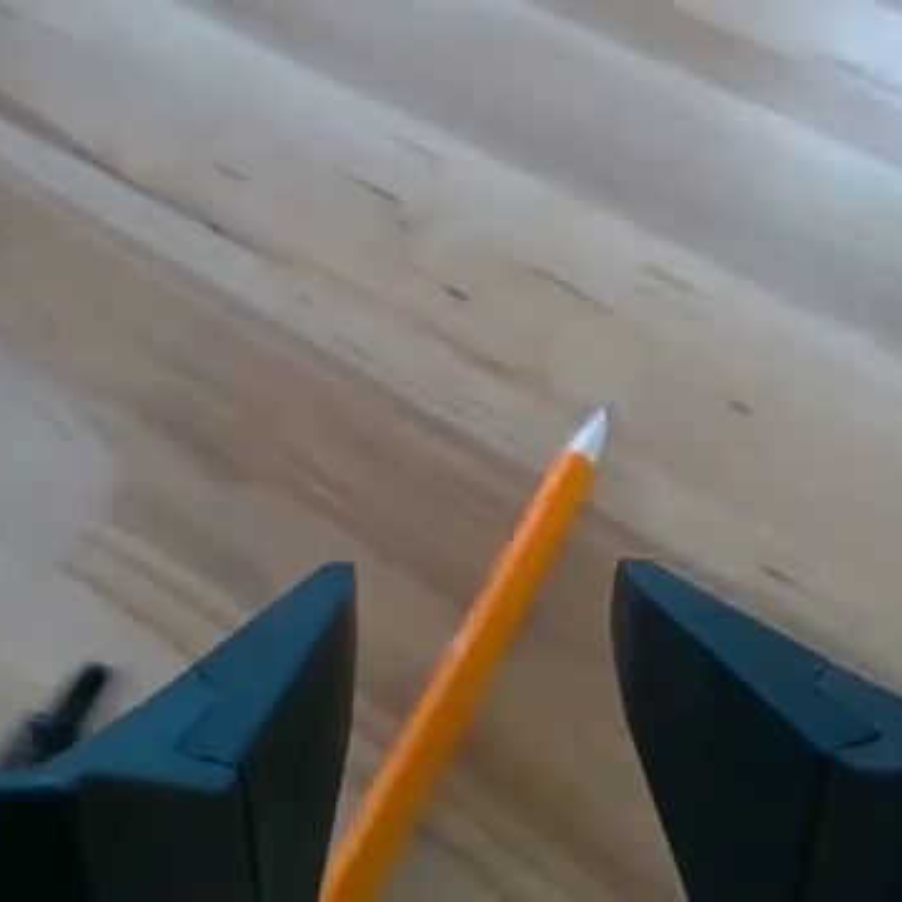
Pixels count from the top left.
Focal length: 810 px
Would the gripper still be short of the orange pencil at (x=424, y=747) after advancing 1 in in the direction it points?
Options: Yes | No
No

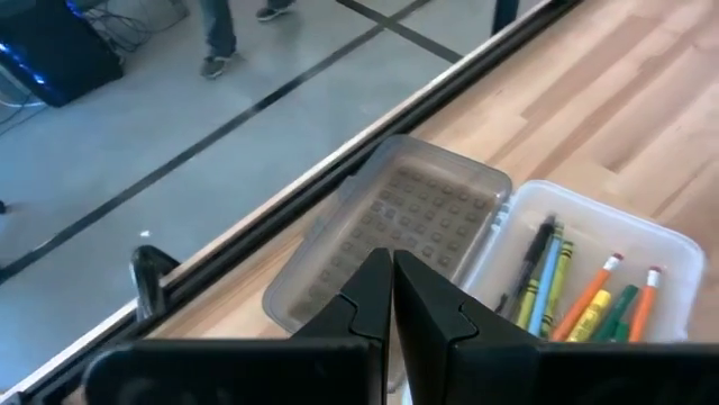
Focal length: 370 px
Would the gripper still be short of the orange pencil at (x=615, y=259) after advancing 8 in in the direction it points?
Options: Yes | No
No

